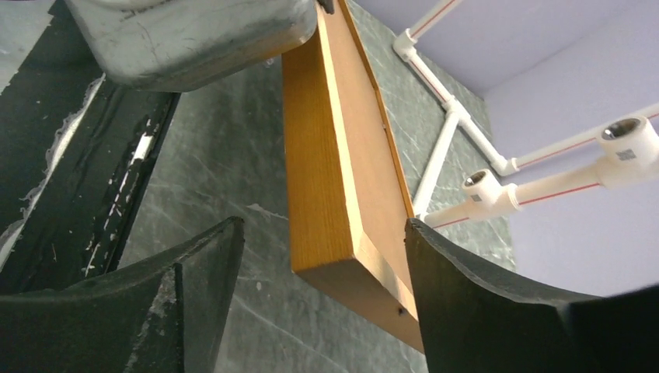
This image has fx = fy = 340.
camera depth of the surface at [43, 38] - 31.4 cm
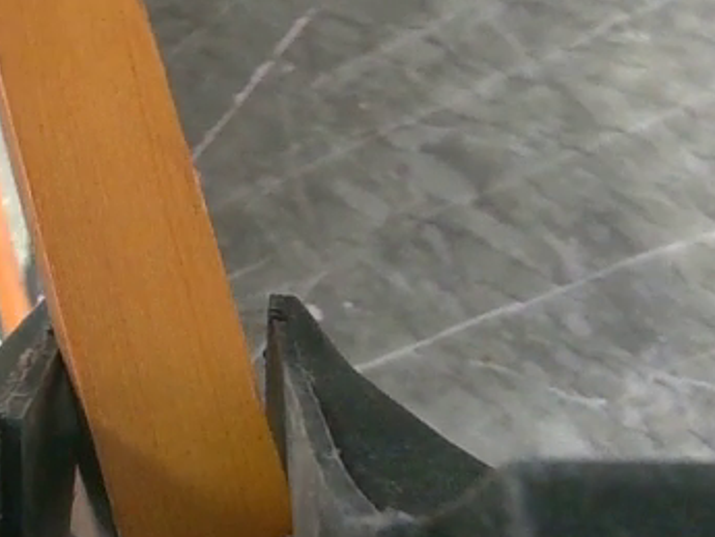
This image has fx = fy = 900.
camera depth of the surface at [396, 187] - 33.8 cm
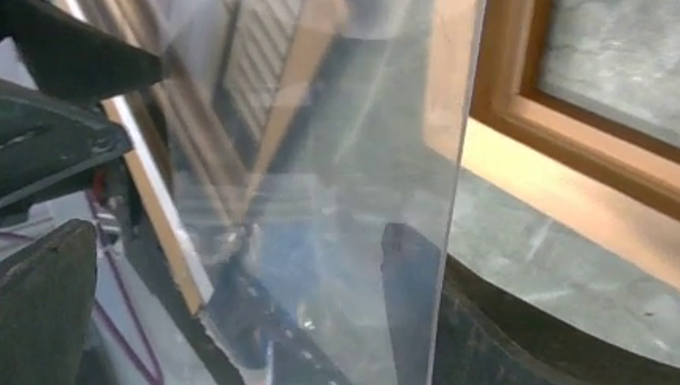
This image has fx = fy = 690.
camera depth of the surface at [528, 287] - 21.1 cm
